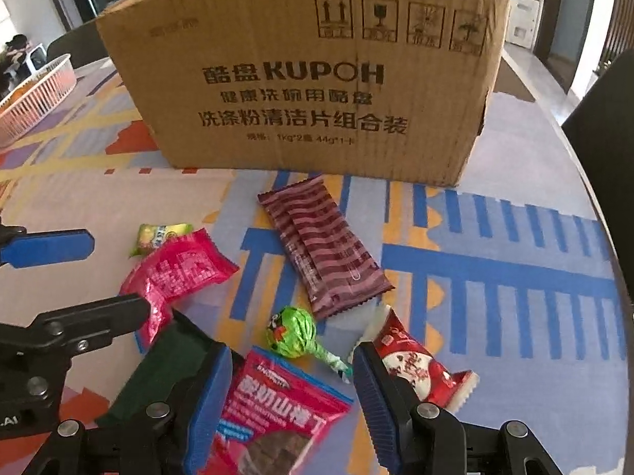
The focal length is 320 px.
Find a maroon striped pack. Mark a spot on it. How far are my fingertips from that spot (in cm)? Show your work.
Where the fingertips would meet: at (294, 351), depth ≈ 12.9 cm
Maroon striped pack: at (324, 250), depth ≈ 18.2 cm
Ahead = object depth - fingertip depth = 18.2 - 12.9 = 5.3 cm
Right of the fingertips ≈ 1.7 cm
Down from the fingertips ≈ -4.5 cm
Distance = sqrt(ahead^2 + right^2 + down^2) = sqrt(5.3^2 + 1.7^2 + (-4.5)^2) = 7.2 cm
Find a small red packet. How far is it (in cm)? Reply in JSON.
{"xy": [416, 368], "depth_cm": 13.1}
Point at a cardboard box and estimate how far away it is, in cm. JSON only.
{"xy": [308, 65], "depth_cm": 14.4}
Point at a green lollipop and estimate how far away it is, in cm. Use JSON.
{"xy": [290, 327], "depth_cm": 14.6}
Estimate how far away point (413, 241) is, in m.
0.187
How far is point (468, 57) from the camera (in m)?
0.113
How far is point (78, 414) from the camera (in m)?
0.153
